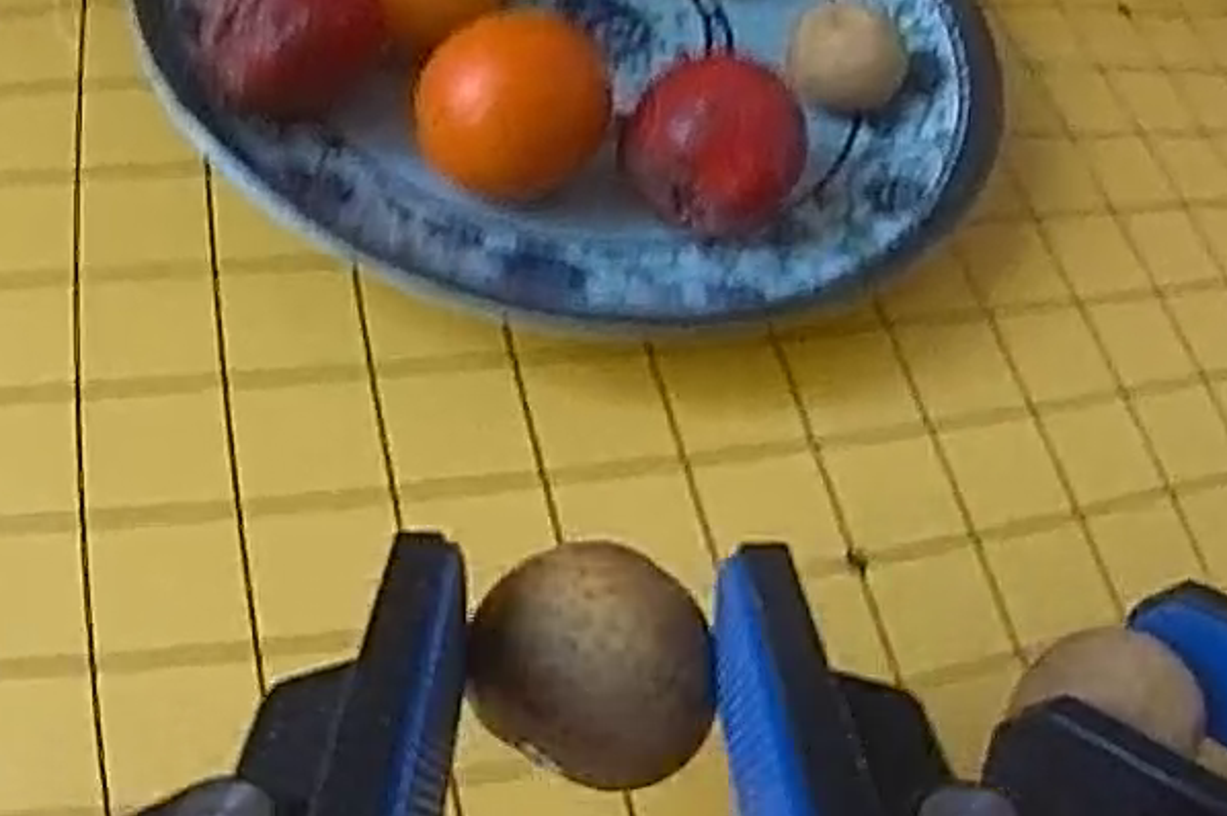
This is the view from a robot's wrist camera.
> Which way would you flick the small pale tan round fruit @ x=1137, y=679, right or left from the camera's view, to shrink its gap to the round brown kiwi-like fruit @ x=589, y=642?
Left
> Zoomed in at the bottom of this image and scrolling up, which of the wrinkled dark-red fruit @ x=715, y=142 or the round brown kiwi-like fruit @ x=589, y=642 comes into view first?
The round brown kiwi-like fruit
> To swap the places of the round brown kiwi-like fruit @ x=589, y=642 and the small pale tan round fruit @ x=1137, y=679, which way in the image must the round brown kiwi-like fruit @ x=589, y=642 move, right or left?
Right
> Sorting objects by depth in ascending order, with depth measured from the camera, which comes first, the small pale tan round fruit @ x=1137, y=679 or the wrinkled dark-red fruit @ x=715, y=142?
The small pale tan round fruit
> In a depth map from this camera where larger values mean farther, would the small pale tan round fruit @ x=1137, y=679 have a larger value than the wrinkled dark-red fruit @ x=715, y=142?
No
